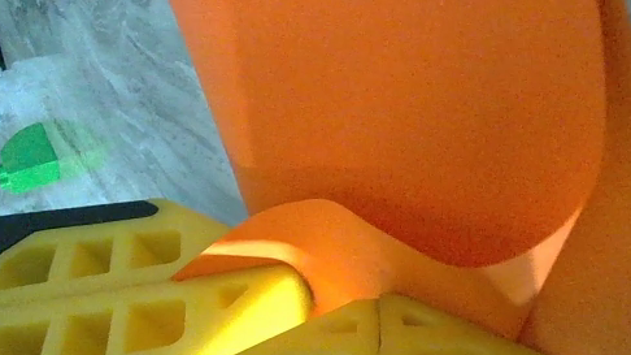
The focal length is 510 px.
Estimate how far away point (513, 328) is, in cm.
7.4
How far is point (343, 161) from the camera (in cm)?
9.3
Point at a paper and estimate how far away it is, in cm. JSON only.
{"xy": [386, 27], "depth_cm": 7.4}
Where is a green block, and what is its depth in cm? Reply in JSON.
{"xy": [35, 159], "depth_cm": 32.7}
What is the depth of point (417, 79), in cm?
7.3
